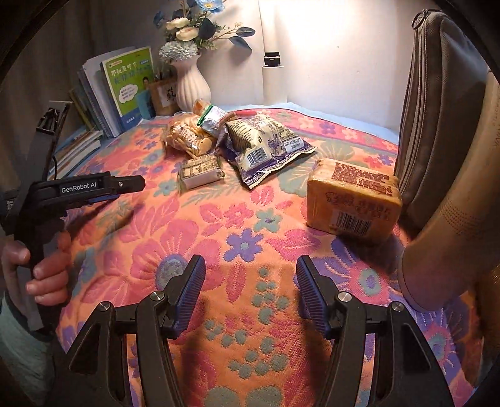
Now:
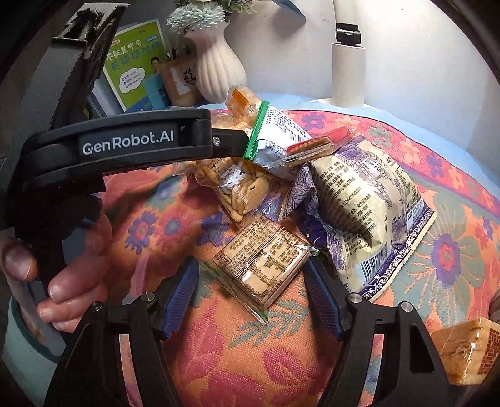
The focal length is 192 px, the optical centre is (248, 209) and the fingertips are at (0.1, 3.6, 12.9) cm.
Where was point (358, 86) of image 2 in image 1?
[280, 92]
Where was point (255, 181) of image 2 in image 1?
[203, 139]
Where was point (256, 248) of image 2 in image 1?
[197, 163]
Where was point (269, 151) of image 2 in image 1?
[209, 122]
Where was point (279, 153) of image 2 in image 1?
[214, 123]
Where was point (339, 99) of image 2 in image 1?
[267, 102]
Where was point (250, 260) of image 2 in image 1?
[194, 167]
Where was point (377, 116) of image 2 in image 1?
[285, 107]
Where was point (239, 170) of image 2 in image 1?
[194, 134]
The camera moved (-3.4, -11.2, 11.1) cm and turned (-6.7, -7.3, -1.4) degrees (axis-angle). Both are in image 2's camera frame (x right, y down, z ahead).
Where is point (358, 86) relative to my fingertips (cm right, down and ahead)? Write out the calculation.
Match in image 1: (280, 92)
Lens distortion: too large to triangulate
Depth by eye: about 18.3 cm
Right of the camera: about 14.3 cm
Down from the camera: about -16.0 cm
From the fingertips = (right, down, depth) - fingertips = (14.3, -16.0, 18.3) - (0.1, 3.6, 12.9) = (14.2, -19.6, 5.4) cm
Between the fingers? no
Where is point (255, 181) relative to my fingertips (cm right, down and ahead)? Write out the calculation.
Match in image 1: (203, 139)
Lens distortion: too large to triangulate
Depth by eye: about 14.0 cm
Right of the camera = (x - centre x) * depth / focal length = (255 - 248) * 14.0 / 192 = 0.5 cm
Down from the camera = (y - centre y) * depth / focal length = (181 - 209) * 14.0 / 192 = -2.0 cm
From the fingertips = (right, down, depth) - fingertips = (0.5, -2.0, 14.0) - (0.1, 3.6, 12.9) = (0.4, -5.6, 1.1) cm
Between the fingers? no
